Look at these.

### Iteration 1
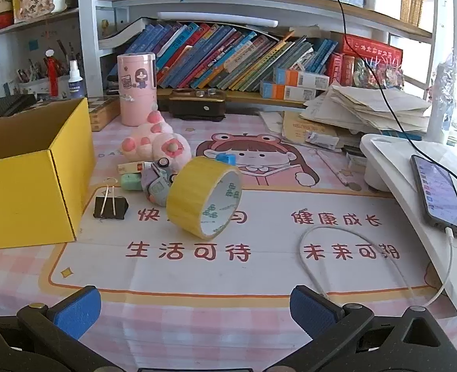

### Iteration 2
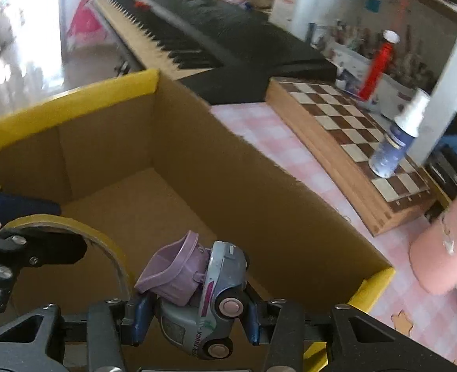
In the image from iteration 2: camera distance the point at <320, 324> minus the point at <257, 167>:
-0.111 meters
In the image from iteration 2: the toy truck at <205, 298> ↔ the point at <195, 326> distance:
0.014 meters
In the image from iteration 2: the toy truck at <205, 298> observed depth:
0.106 meters
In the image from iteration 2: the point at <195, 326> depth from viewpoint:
0.108 meters
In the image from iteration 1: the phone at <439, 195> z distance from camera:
0.324 meters
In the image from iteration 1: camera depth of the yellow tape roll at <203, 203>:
0.277 meters
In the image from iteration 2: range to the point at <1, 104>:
1.500 meters
